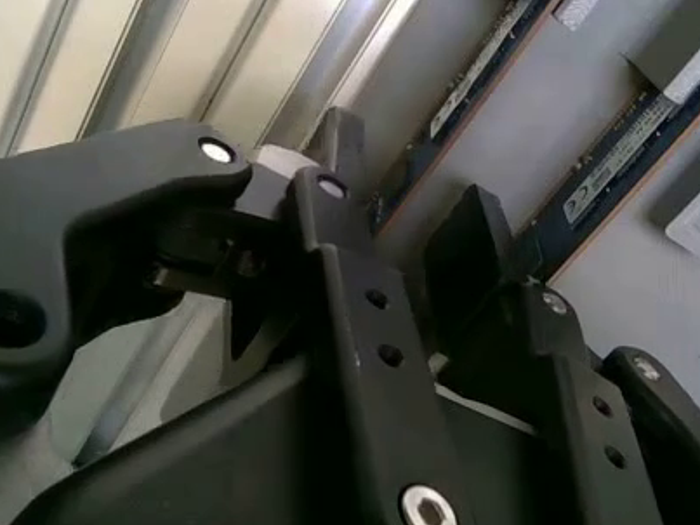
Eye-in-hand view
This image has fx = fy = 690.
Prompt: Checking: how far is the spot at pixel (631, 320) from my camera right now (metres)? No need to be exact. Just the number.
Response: 0.18

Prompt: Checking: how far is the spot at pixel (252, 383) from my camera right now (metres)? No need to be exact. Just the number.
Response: 0.08

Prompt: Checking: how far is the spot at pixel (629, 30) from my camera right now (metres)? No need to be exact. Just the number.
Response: 0.14

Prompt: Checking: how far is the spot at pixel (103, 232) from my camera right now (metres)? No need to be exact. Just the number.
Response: 0.08

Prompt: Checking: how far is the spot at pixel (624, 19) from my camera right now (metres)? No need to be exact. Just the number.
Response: 0.14

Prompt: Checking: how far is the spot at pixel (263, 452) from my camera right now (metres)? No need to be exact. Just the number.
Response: 0.07

